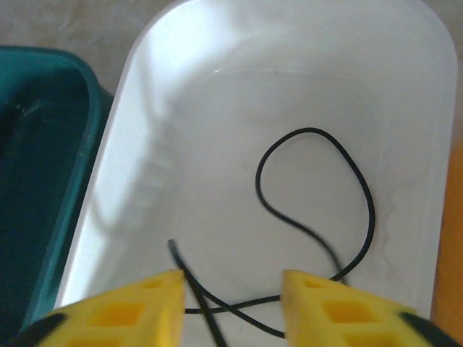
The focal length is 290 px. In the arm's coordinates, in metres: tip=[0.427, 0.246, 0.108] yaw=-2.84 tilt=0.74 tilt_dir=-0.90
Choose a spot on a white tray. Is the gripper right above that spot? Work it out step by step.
White tray: pixel (224, 76)
Spot straight below the gripper: (277, 264)
Offset right in the image ≈ -0.033 m
Offset up in the image ≈ 0.133 m
Image right, in the arm's axes = (cos(yaw), sin(yaw)) = (cos(-2.84), sin(-2.84)) = (-0.955, -0.297)
Image up, in the arm's axes = (-sin(yaw), cos(yaw)) = (0.297, -0.955)
Move = offset right * image right + offset up * image up = -0.033 * (-0.955, -0.297) + 0.133 * (0.297, -0.955) = (0.071, -0.117) m
New position = tip + move = (0.427, 0.246) + (0.071, -0.117) = (0.498, 0.129) m
Length of the move = sqrt(0.071^2 + (-0.117)^2) = 0.137 m
Lined up (within 0.02 m)? 0.137 >= 0.02, so no
